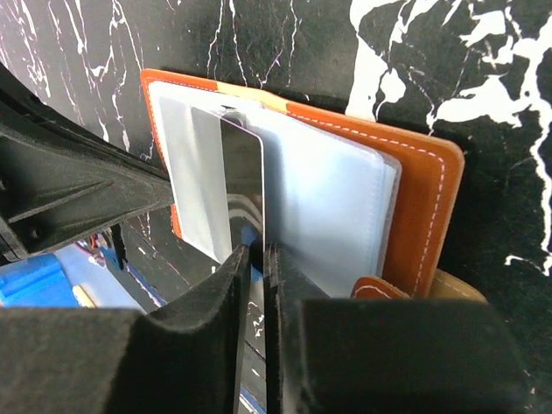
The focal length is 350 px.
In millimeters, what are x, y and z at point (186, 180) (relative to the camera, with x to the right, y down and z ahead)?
(-46, -13, 177)

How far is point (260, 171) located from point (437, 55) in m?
0.066

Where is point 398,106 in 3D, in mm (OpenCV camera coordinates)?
(35, -29, 98)

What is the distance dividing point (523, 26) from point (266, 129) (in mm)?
76

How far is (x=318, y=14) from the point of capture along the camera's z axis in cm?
10.3

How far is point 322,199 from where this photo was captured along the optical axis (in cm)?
11.3

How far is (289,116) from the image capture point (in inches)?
4.59

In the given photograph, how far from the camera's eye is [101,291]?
0.518 metres

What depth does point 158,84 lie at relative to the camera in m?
0.163

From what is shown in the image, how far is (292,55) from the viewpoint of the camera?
0.380 feet

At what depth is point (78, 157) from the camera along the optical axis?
0.167 meters

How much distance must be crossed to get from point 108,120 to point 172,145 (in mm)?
99

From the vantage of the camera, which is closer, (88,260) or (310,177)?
(310,177)

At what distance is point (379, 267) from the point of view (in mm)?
108

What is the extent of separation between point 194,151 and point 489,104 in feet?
0.391

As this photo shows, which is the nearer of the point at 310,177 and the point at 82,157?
the point at 310,177

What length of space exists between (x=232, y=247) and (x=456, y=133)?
0.364ft

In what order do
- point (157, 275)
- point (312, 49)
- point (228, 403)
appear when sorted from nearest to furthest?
point (228, 403)
point (312, 49)
point (157, 275)

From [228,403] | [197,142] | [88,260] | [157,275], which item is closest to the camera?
[228,403]

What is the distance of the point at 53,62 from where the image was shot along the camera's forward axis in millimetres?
270

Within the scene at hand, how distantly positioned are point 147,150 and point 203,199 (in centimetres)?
7.2

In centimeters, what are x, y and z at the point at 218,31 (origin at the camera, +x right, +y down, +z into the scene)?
(-2.3, -6.9, 13.5)
